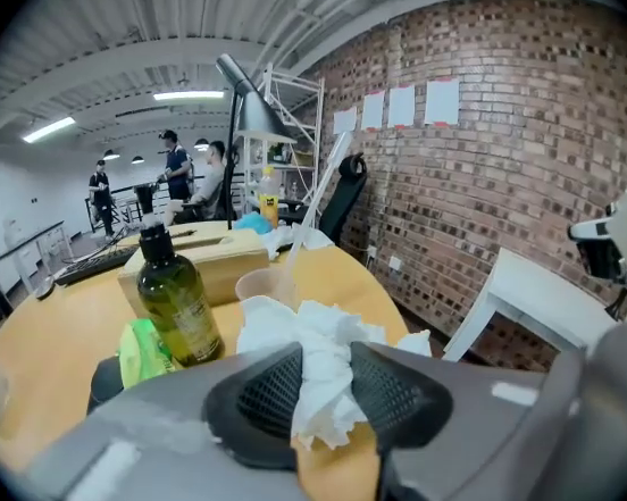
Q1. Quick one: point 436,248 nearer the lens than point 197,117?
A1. Yes.

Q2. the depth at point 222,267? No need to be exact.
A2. 232 millimeters.

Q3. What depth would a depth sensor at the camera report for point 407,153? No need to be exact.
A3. 992 millimeters.

